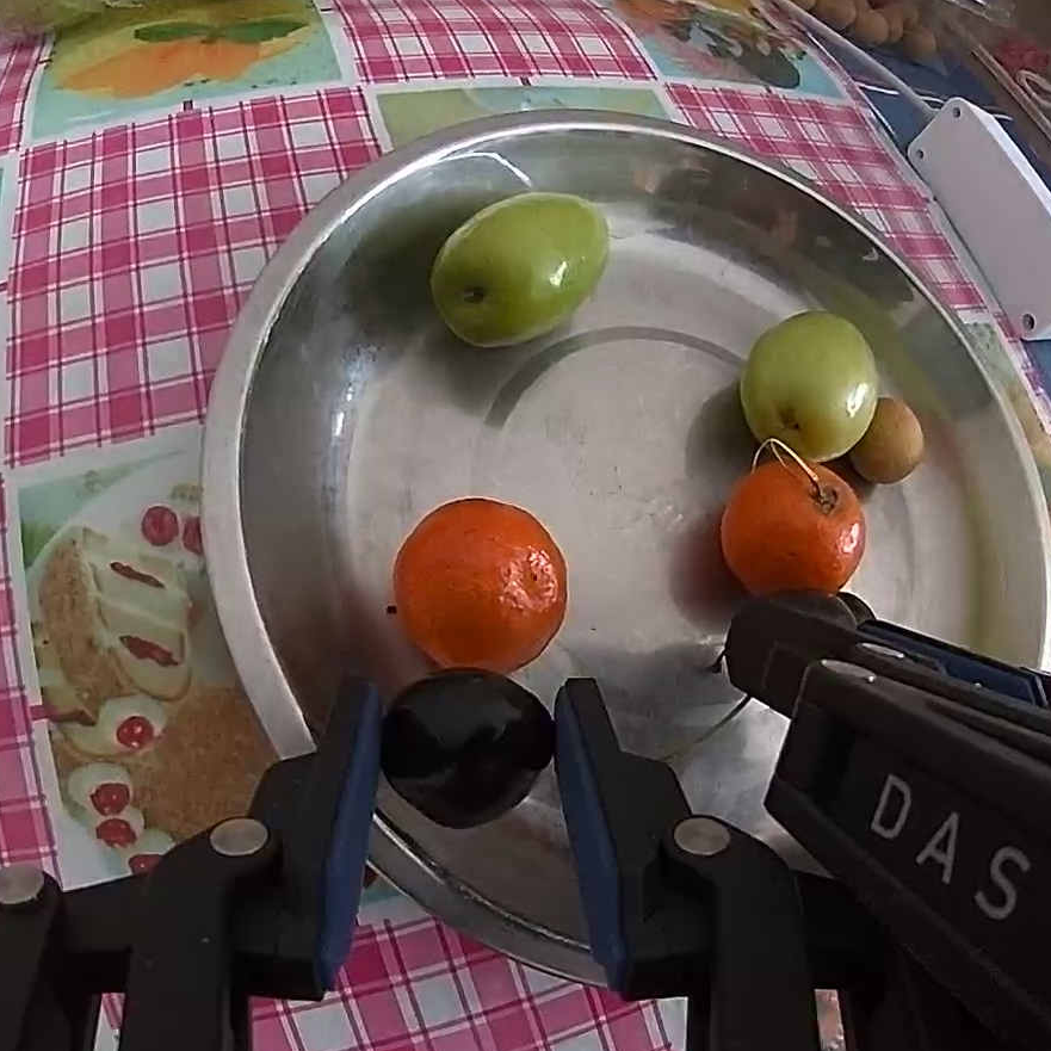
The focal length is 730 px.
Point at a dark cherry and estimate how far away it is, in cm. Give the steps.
Pixel: (467, 740)
Opposite edges: (398, 694), (527, 791)
Apparent size = sqrt((527 - 398)^2 + (791 - 694)^2) = 161 px
Physical size: about 2.7 cm
Depth = focal length * physical size / apparent size = 730 * 2.7 / 161 = 12.2 cm
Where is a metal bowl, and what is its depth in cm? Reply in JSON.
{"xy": [347, 418], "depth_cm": 18.0}
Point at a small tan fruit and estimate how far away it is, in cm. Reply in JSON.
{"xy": [891, 444], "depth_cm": 18.8}
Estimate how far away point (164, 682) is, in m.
0.15
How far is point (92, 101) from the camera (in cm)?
21.1
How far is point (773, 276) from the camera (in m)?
0.22
